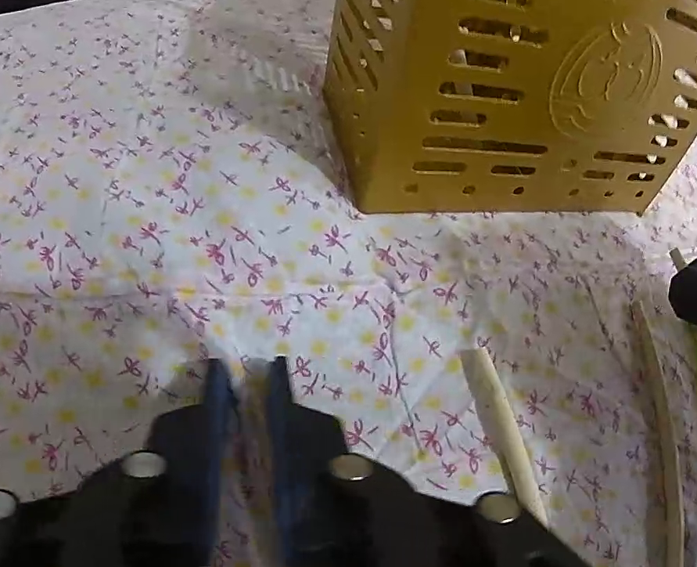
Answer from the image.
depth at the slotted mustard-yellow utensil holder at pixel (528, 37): 116 mm
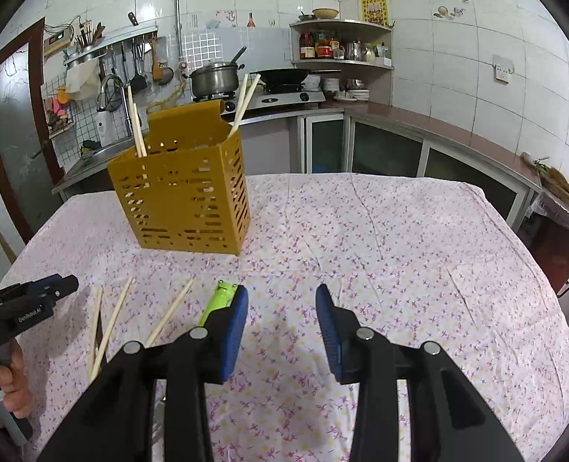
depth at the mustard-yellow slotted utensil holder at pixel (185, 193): 221 mm
